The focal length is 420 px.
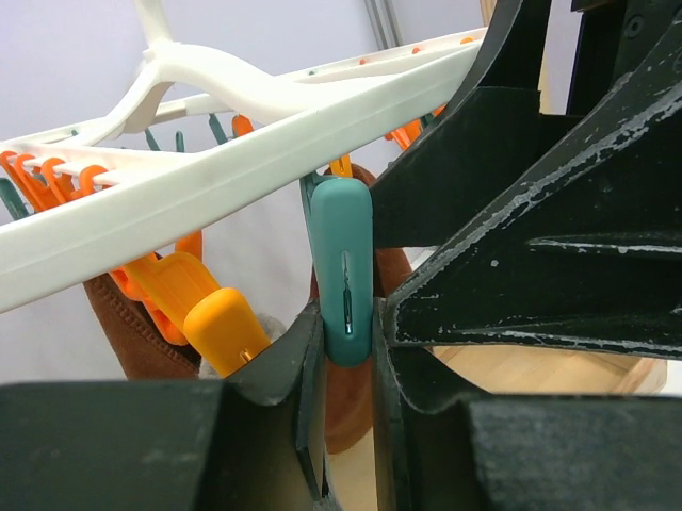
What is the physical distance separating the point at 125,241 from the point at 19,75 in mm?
460

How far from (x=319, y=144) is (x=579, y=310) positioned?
80mm

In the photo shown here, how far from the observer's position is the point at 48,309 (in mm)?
450

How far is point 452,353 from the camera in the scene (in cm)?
60.5

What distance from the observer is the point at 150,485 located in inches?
1.17

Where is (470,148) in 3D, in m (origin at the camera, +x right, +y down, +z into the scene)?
(0.048, -0.039, 0.155)

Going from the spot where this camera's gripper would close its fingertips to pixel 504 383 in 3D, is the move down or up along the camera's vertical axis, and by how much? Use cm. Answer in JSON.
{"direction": "down", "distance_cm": 14.6}

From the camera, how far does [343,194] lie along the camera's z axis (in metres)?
0.109

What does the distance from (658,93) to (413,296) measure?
61 mm

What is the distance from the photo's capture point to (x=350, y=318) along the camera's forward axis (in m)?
0.122

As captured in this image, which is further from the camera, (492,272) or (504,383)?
(504,383)

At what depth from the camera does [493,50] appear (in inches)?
5.90

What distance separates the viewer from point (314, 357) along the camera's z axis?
96 millimetres

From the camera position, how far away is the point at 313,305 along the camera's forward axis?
0.135m

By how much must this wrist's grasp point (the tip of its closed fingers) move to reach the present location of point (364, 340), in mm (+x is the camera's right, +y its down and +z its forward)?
(6, 6, -25)

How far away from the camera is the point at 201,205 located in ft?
0.335

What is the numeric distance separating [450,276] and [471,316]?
1.2 centimetres

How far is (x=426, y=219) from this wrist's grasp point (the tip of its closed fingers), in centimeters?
4.8

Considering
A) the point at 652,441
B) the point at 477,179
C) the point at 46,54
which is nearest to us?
the point at 652,441

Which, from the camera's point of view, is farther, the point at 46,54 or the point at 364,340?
the point at 46,54

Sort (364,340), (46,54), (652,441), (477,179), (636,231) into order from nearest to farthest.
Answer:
(652,441) < (636,231) < (364,340) < (477,179) < (46,54)

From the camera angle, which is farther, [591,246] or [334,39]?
[334,39]

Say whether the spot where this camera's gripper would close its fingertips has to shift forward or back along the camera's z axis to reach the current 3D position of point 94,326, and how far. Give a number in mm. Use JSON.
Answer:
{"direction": "forward", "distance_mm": 328}

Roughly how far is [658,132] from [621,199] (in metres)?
0.014

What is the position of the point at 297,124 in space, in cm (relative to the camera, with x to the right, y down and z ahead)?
(-1.2, -3.5, 11.2)

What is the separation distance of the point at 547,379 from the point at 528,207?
0.502 metres

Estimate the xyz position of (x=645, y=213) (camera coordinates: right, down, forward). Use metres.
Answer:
(0.065, -0.009, 0.088)
